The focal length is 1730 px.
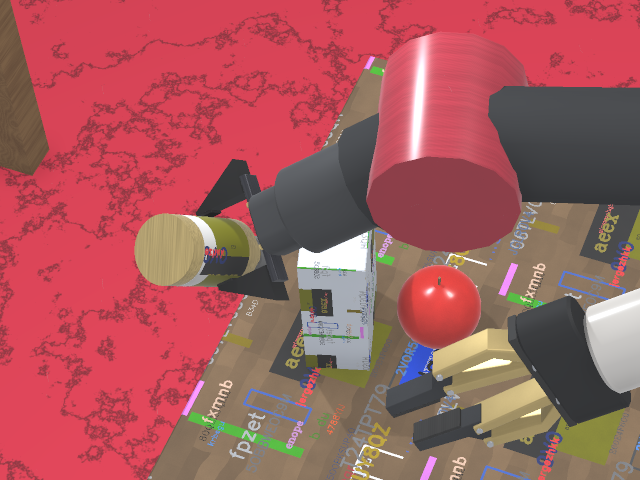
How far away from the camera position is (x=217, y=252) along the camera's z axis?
1.32 metres

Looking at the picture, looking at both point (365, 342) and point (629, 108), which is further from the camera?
point (365, 342)

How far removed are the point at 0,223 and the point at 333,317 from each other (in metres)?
1.35

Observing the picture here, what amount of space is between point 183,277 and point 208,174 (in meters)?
1.55

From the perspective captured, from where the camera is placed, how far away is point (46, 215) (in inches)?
110.52

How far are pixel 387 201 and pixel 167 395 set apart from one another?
1410 mm

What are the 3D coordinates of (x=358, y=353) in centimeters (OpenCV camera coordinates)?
(3.6, 10.6, 161.0)

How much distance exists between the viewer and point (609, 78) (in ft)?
9.62

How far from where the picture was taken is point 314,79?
9.715 feet

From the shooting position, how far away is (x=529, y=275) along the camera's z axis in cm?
169.0

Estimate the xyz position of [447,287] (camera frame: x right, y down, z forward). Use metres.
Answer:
(0.118, 0.044, 1.597)

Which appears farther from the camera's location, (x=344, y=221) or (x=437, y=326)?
(x=437, y=326)

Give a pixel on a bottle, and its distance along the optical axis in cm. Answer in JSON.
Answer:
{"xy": [195, 250], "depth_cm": 129.8}

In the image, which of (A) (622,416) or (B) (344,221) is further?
(A) (622,416)

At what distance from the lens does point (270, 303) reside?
66.30 inches

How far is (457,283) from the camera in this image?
5.254 feet

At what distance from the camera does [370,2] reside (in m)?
3.07

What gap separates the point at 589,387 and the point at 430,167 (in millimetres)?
196
